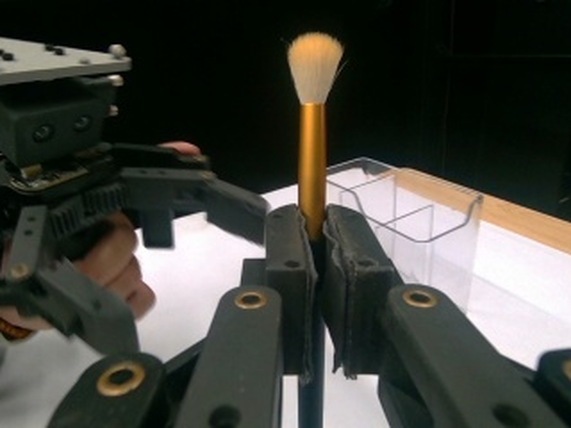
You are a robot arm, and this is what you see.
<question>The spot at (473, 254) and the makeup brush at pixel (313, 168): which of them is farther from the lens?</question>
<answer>The spot at (473, 254).</answer>
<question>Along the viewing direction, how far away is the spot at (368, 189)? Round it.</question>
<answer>32 cm.</answer>
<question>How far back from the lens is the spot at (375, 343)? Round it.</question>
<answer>8 cm.</answer>
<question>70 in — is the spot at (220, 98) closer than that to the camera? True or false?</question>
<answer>True.</answer>
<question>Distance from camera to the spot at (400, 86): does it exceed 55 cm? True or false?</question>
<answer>True.</answer>
